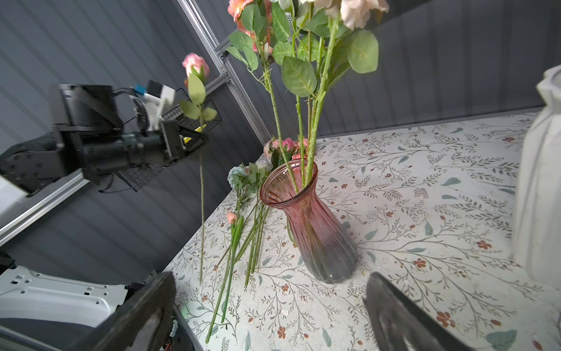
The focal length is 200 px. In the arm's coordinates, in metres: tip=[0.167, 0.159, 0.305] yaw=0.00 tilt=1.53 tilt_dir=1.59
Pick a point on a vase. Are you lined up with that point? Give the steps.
Vase: pixel (324, 242)
Spot straight below the gripper: below the image
Offset right in the image ≈ 0.001 m
Offset up in the image ≈ 0.170 m
Image right, in the arm's axes = (cos(yaw), sin(yaw)) = (cos(0.00), sin(0.00)) = (1.000, 0.000)
Image up, in the arm's axes = (-sin(yaw), cos(yaw)) = (0.000, 1.000)
Move = offset right × image right + offset up × image up = 0.001 × (1.000, 0.000) + 0.170 × (0.000, 1.000) = (0.001, 0.170) m
Target = tip + move = (0.167, 0.159) + (0.001, 0.170) = (0.168, 0.329) m
Length of the move = √(0.001² + 0.170²) = 0.170 m
Lined up (within 0.02 m)? 0.170 ≥ 0.02, so no
